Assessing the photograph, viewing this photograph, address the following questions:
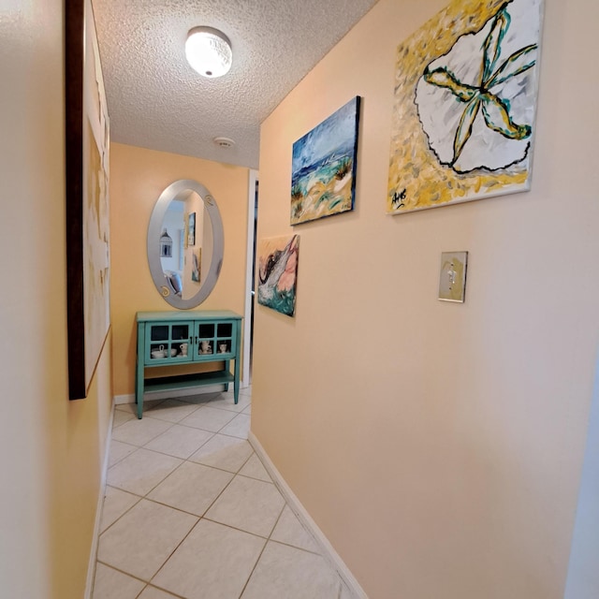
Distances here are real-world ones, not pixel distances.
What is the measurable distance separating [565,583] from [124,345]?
9.88 ft

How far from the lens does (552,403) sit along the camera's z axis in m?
0.68

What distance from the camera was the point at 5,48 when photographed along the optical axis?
46 centimetres

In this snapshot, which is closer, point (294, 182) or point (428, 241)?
point (428, 241)

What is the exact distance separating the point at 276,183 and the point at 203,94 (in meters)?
0.62

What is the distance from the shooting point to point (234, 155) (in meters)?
2.75

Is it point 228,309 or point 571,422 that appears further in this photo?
point 228,309

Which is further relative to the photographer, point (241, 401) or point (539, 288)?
point (241, 401)

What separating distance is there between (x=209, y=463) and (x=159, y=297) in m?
1.53

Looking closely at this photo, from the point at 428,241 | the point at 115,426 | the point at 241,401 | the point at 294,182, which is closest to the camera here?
the point at 428,241

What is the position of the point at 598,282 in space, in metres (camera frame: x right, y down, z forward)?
(0.57, -0.03, 0.61)

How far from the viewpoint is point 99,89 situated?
1394 millimetres

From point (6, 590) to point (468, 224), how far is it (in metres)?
1.14

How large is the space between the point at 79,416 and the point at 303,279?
3.47 ft

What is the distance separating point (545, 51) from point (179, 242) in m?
2.76

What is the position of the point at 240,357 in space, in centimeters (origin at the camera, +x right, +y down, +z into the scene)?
(-58, 56, 308)

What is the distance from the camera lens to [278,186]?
6.22 feet

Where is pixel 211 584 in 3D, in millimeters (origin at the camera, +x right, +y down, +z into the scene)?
(-354, 1142, 1276)

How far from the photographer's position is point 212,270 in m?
3.06

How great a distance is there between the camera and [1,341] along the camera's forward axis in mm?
449

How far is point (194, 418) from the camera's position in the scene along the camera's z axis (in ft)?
8.64

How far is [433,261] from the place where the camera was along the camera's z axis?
3.10 feet

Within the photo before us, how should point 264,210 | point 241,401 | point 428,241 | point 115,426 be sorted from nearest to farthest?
point 428,241, point 264,210, point 115,426, point 241,401
